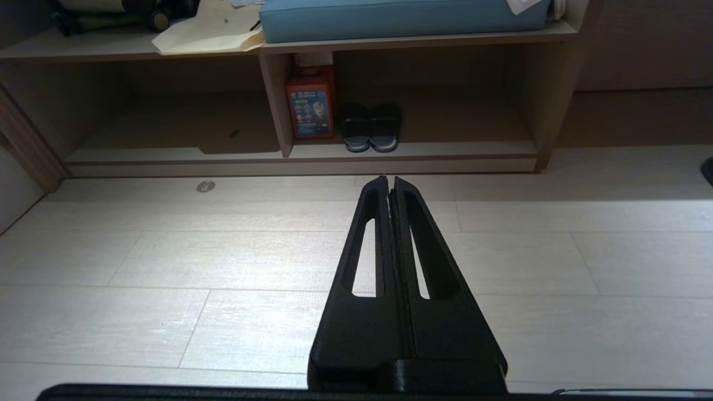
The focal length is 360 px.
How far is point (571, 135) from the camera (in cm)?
128.8
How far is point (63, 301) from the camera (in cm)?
90.7
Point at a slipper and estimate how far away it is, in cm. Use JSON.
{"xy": [387, 118], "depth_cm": 124.4}
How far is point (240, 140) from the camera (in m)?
1.274
